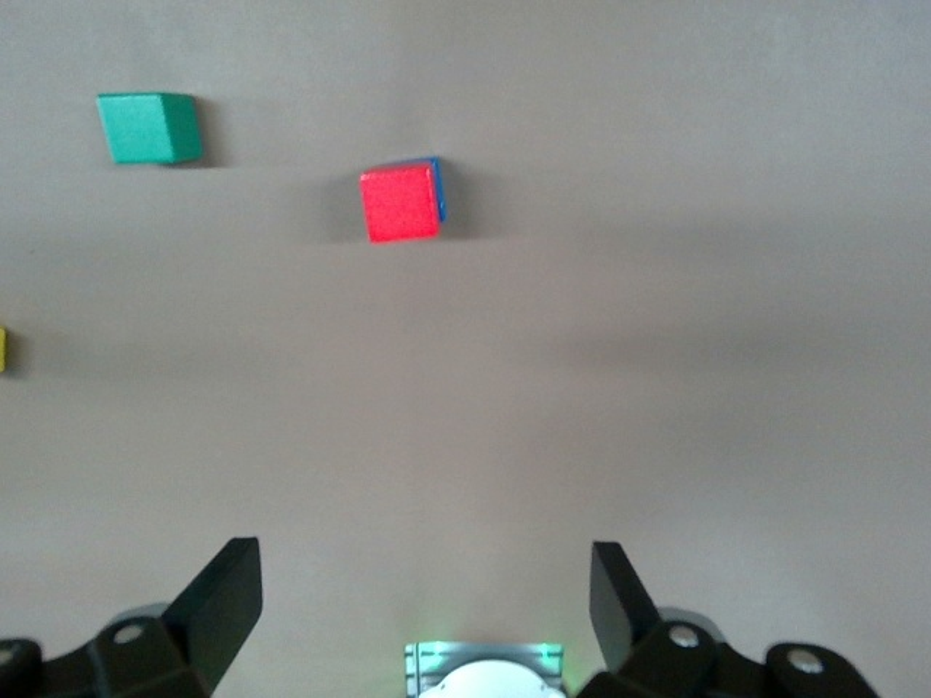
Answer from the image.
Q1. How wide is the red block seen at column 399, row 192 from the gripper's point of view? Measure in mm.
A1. 53 mm

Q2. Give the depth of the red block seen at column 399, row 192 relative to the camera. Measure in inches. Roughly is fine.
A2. 16 in

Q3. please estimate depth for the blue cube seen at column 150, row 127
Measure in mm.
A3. 416 mm

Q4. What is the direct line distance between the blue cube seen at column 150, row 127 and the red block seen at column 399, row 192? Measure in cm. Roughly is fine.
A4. 20 cm

